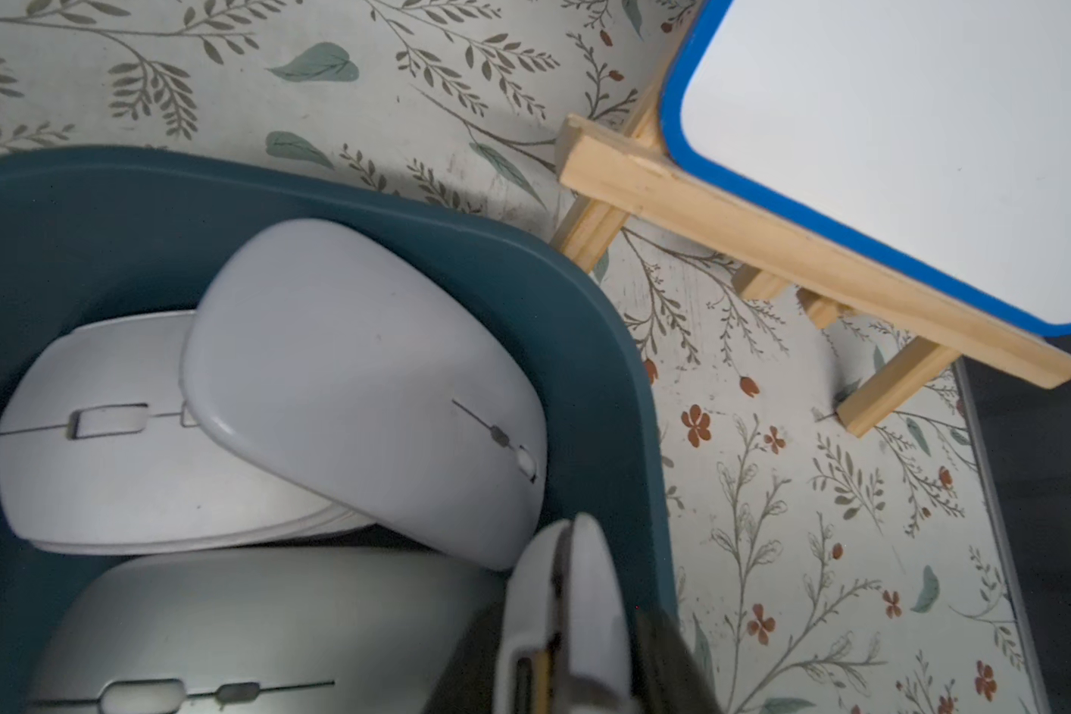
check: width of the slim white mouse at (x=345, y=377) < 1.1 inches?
Nope
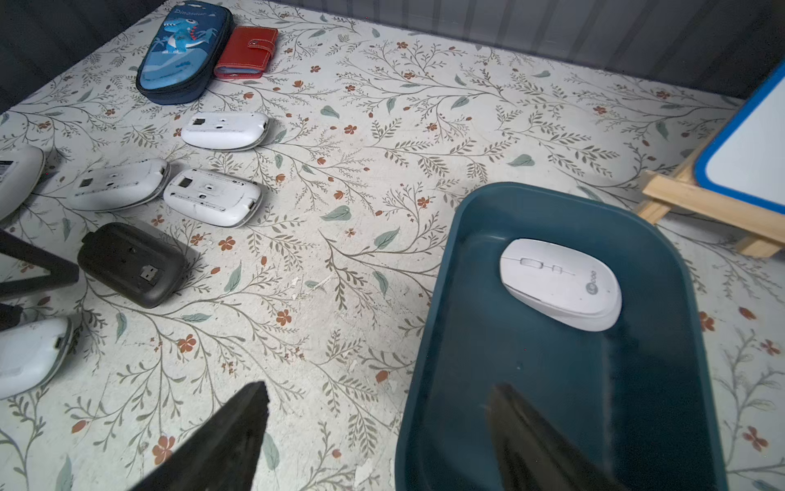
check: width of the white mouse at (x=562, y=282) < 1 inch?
Nope
